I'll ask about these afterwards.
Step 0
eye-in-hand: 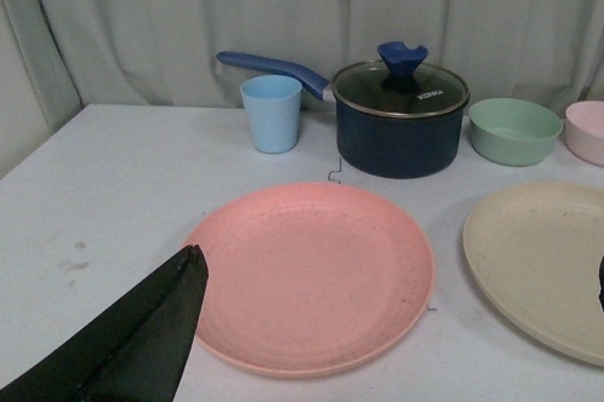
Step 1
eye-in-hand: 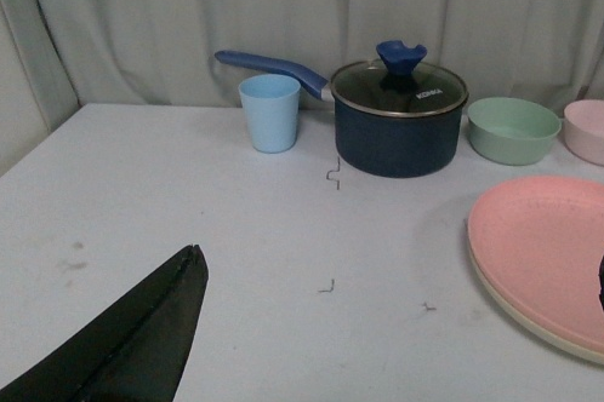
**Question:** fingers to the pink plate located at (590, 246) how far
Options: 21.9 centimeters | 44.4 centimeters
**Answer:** 44.4 centimeters

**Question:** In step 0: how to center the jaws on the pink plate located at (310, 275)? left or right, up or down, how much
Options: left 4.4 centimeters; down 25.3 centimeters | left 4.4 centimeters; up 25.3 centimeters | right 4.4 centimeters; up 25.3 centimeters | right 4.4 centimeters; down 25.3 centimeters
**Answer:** left 4.4 centimeters; down 25.3 centimeters

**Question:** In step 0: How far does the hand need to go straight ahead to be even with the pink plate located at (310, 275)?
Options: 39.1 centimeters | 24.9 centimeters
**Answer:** 24.9 centimeters

